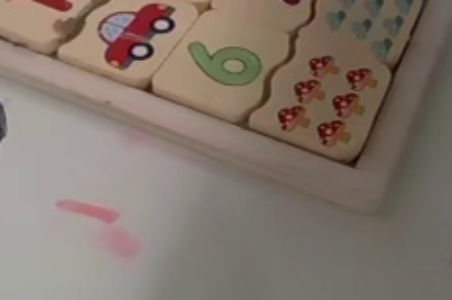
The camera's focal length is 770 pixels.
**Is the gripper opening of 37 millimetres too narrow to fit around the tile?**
no

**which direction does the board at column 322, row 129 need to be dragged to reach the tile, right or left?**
left

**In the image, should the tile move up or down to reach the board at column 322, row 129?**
down

